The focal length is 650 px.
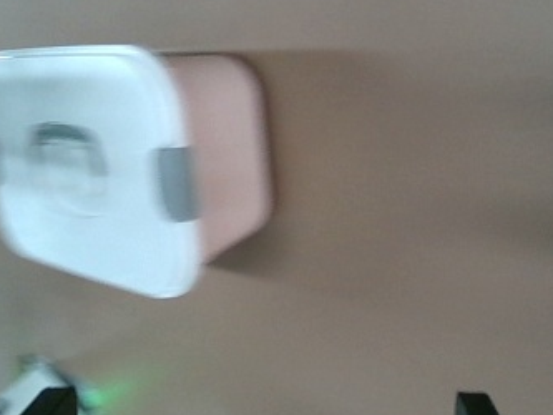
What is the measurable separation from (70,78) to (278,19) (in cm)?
20.6

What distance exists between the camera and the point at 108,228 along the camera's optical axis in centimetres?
64.1

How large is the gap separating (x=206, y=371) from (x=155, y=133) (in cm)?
41.5

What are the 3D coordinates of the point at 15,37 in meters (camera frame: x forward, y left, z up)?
(0.933, 0.375, 0.246)

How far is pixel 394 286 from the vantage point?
62.5 cm

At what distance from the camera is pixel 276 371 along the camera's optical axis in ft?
2.536

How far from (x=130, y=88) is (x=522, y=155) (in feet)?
1.098

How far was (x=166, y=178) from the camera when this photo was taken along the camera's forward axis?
0.565 metres

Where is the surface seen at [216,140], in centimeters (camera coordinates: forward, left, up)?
(60.5, 5.5, 6.3)

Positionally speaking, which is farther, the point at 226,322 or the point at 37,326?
the point at 37,326

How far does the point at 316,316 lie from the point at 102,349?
0.458m

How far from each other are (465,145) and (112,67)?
0.315 m

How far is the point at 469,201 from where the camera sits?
0.548m

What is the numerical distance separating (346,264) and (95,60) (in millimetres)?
311

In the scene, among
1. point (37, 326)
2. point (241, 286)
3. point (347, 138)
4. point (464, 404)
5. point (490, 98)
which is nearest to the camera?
point (464, 404)

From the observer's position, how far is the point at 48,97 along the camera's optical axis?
64.4 cm

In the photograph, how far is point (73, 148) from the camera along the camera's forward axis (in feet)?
2.104

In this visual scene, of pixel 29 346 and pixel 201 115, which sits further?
pixel 29 346

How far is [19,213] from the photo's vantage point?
2.443 feet

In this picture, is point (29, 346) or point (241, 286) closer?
point (241, 286)

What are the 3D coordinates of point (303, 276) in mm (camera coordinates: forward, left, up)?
(702, -30, -74)

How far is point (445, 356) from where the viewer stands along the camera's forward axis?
609 millimetres

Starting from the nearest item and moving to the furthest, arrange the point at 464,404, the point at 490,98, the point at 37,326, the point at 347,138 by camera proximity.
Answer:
the point at 464,404, the point at 490,98, the point at 347,138, the point at 37,326
